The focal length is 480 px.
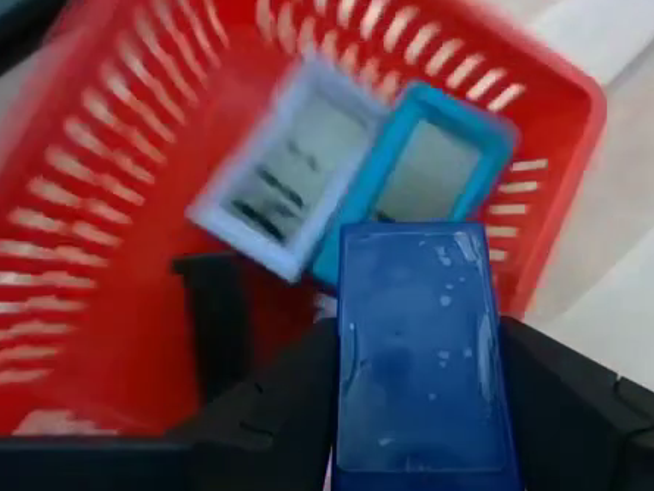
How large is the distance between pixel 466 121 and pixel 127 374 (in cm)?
13.2

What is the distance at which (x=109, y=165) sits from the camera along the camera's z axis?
0.535ft

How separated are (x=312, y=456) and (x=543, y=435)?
0.038 metres

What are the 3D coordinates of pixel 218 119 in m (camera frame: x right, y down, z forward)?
(-0.037, -0.043, 0.168)

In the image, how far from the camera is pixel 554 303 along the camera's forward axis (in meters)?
0.163

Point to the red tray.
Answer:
(78, 203)

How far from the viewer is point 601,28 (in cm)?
17.3

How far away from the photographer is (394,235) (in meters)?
0.109

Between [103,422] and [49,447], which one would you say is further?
[103,422]

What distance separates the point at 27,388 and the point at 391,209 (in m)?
0.127

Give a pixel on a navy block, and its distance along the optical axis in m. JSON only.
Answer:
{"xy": [422, 346], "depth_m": 0.093}

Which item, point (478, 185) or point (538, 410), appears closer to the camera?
point (538, 410)

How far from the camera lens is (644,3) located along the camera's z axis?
17.3 cm

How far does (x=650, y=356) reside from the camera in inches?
6.34

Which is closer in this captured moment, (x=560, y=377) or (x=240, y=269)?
(x=560, y=377)

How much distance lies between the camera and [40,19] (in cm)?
16.3

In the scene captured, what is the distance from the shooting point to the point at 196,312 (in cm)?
15.6

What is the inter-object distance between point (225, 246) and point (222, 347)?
0.109 ft

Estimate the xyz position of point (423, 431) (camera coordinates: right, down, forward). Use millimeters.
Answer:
(18, 34, 85)
